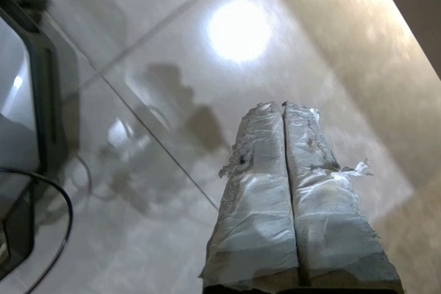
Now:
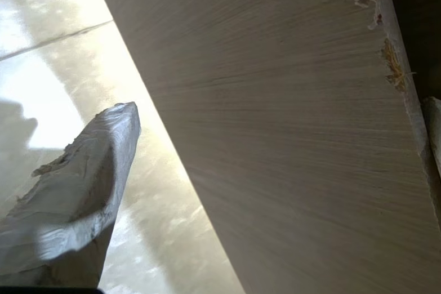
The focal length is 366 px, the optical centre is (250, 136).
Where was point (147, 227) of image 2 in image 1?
[347, 83]
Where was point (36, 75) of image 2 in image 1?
out of view
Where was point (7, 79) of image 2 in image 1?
out of view
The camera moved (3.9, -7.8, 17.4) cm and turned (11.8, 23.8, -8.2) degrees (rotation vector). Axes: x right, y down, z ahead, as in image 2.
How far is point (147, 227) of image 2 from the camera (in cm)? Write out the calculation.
In image 1: (347, 83)
Lens distortion: small
Without the rotation = (347, 83) rotated by (-11.8, -23.8, 8.2) degrees = (193, 163)
Parallax in y = 163 - 227 = -64 px
Pixels from centre = 163 - 136 = 27 px
Depth = (focal length · move down - pixels from centre · move ahead) / parallax = (366 · (-7.8) - 27 · 17.4) / (-64) = (-2854.8 - 469.8) / (-64) = -3324.6 / (-64) = 51.9 cm
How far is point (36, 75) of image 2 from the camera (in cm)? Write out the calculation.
In image 1: out of view, so can't triangulate
Estimated depth ≈ 43.0 cm
